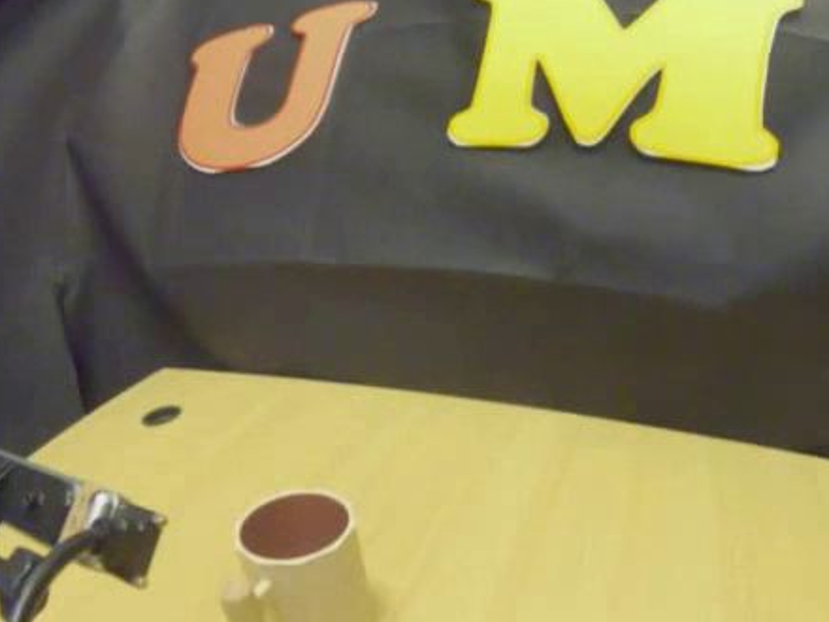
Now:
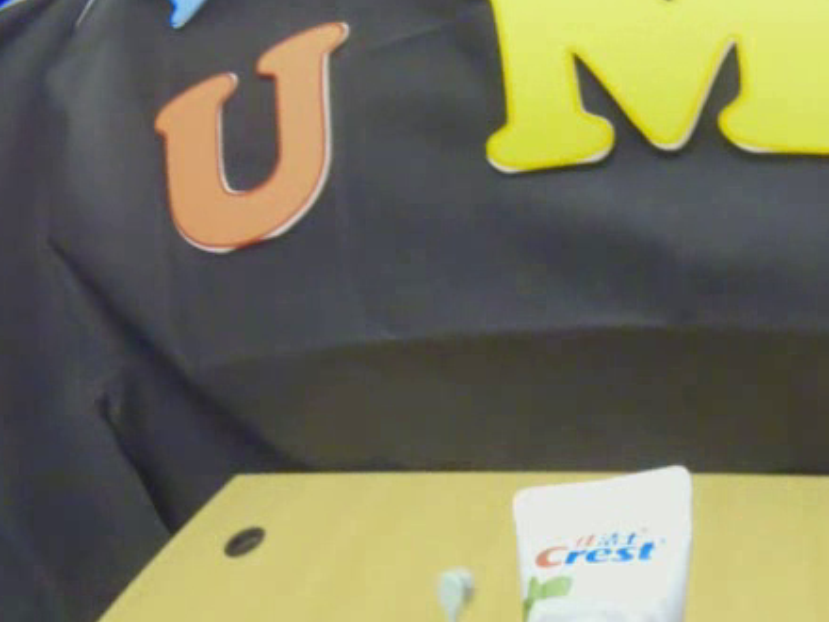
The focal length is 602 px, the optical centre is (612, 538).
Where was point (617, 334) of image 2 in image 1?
[507, 284]
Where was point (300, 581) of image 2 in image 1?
[199, 451]
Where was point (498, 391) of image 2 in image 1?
[402, 318]
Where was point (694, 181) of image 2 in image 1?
[599, 172]
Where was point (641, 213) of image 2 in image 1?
[552, 191]
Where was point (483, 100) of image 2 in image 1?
[458, 86]
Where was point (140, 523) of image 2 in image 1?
[61, 399]
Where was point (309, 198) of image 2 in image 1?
[296, 141]
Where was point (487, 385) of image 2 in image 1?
[395, 312]
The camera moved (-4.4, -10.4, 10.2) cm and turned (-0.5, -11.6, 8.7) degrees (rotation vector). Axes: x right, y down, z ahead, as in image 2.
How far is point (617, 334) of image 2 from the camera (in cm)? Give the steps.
Same point in image 1: (507, 284)
Lens distortion: too large to triangulate
Depth ≈ 51.7 cm
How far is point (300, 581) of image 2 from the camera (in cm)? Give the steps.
Same point in image 1: (199, 451)
Lens distortion: too large to triangulate
Depth ≈ 51.7 cm
